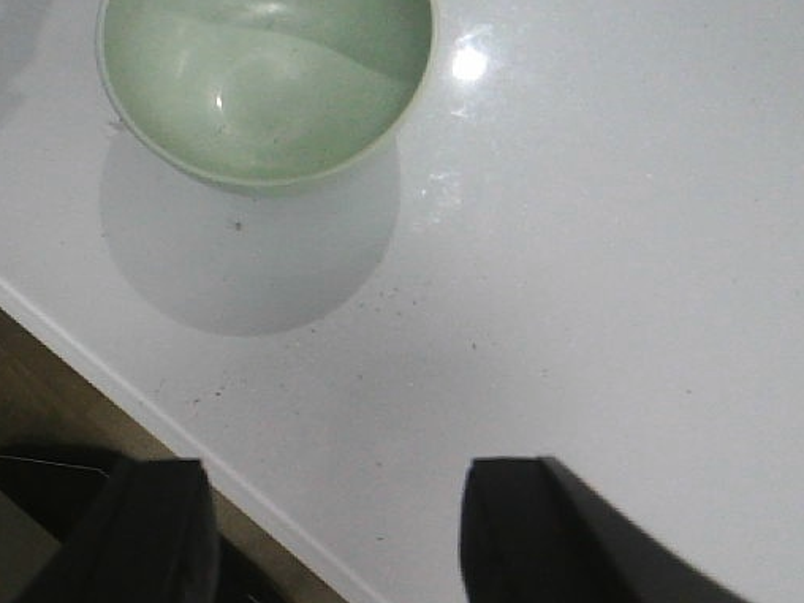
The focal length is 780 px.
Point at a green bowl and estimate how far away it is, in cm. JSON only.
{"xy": [258, 64], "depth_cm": 37.6}
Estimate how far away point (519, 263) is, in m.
0.350
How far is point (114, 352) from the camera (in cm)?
34.1
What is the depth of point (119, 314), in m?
0.346
